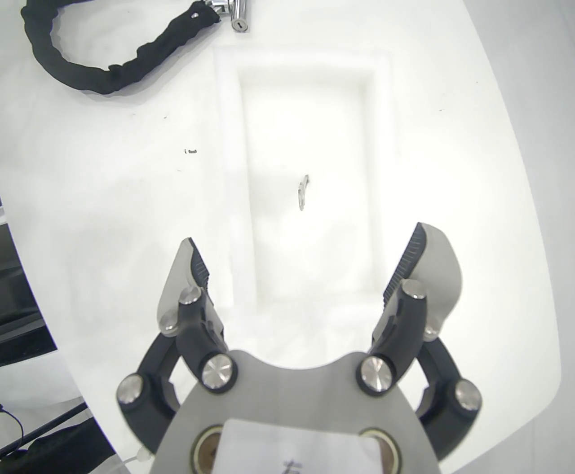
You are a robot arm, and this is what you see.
Question: What depth would a depth sensor at the camera report for the small silver key near x=303, y=194?
[1] 0.428m
[2] 0.216m
Answer: 2

Question: How far is the shallow white tray near x=225, y=135 from the small silver key near x=303, y=194?
[1] 0.097m
[2] 0.167m
Answer: 1

Question: How long would a straight line from point x=418, y=245 to point x=196, y=348 be?
[1] 0.027m
[2] 0.094m
[3] 0.014m
[4] 0.050m
Answer: 2

Question: How far back from the lens is point x=203, y=175?
[1] 0.216m
[2] 0.332m
Answer: 1

Question: Quick one: depth of the shallow white tray near x=225, y=135?
[1] 0.213m
[2] 0.395m
Answer: 1

Question: how far is it point x=339, y=18 to point x=203, y=175
[1] 0.226m
[2] 0.147m
Answer: 1

